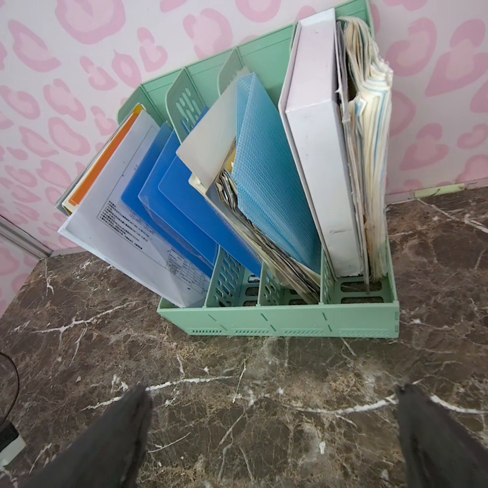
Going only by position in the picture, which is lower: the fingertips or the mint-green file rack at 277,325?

the fingertips

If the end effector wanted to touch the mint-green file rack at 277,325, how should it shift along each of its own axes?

right: 0.6 centimetres / down: 17.4 centimetres / forward: 22.9 centimetres

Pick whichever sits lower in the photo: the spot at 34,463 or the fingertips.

the spot at 34,463

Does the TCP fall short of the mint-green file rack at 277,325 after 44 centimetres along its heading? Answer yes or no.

no

